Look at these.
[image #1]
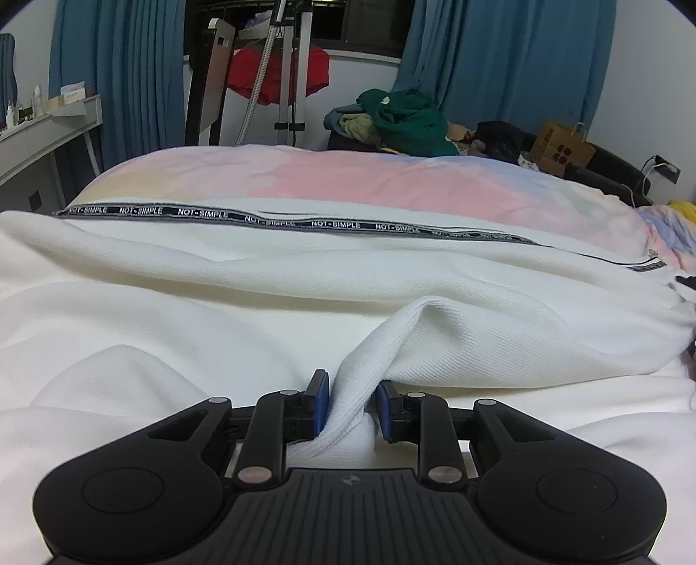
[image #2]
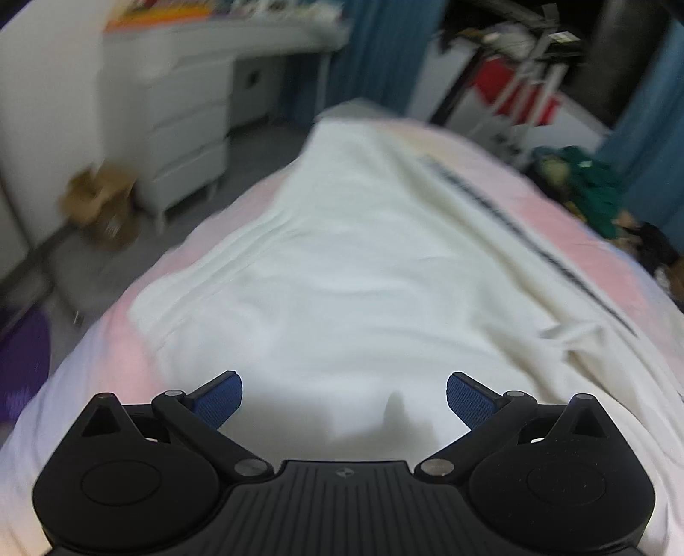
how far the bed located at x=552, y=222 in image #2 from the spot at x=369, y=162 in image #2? Measured in 3D, the distance from the bed located at x=552, y=222 in image #2 to the spot at x=369, y=162 in image #2 is 0.45 m.
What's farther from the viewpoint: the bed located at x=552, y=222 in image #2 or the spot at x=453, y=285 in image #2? Depth comparison of the bed located at x=552, y=222 in image #2 and the spot at x=453, y=285 in image #2: the farther is the bed located at x=552, y=222 in image #2.
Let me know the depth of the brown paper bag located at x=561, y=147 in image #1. Measured from the camera, the brown paper bag located at x=561, y=147 in image #1 is 1.34 m away.
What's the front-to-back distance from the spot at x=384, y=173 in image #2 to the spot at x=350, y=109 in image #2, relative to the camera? Measured from the camera, the spot at x=350, y=109 in image #2 sits behind the spot at x=384, y=173 in image #2 by 0.86 m.
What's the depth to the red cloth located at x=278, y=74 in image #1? The depth at the red cloth located at x=278, y=74 in image #1 is 0.98 m.
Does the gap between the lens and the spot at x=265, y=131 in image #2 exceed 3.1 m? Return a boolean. False
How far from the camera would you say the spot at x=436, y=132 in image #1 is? The z-distance from the camera to the spot at x=436, y=132 in image #1 is 1.19 m.
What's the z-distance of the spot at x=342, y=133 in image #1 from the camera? From the lens, the spot at x=342, y=133 in image #1 is about 1.30 m away.
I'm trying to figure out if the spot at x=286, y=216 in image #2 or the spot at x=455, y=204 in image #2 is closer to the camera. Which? Between the spot at x=455, y=204 in image #2 and the spot at x=286, y=216 in image #2, the nearer to the camera turns out to be the spot at x=286, y=216 in image #2.
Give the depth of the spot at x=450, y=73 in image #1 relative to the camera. The spot at x=450, y=73 in image #1 is at a depth of 1.29 m.
